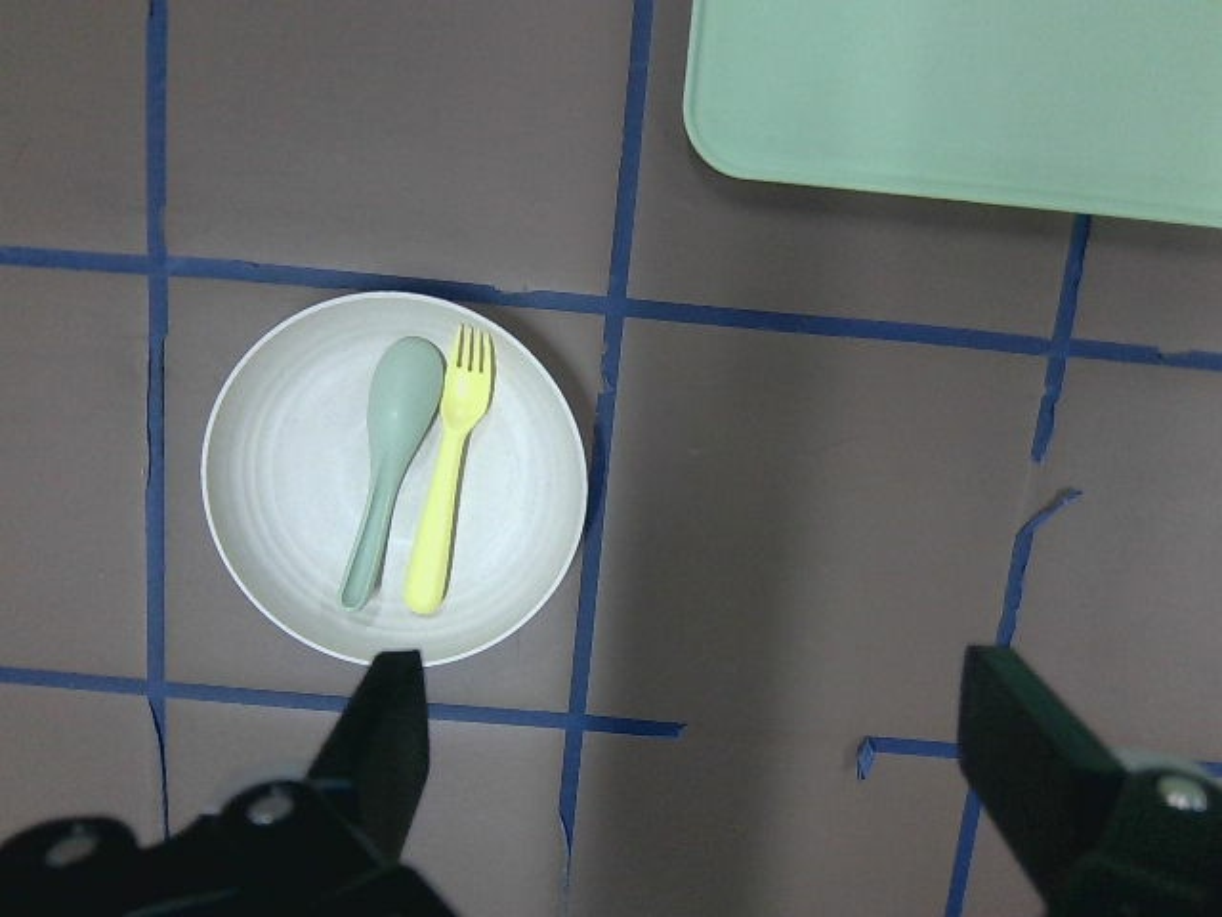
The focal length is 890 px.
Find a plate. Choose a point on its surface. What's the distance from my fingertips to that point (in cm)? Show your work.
Where the fingertips would meet: at (690, 672), depth ~ 15.9 cm
Plate: at (285, 478), depth ~ 48.7 cm
Forward = object depth - fingertip depth = 48.7 - 15.9 = 32.8 cm
Right of the fingertips ~ -19.7 cm
Down from the fingertips ~ -2.6 cm
Straight-line distance = sqrt(forward**2 + right**2 + down**2) = sqrt(32.8**2 + (-19.7)**2 + (-2.6)**2) = 38.3 cm
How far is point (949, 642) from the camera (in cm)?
50.9
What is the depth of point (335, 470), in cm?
48.9
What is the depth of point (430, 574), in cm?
48.3
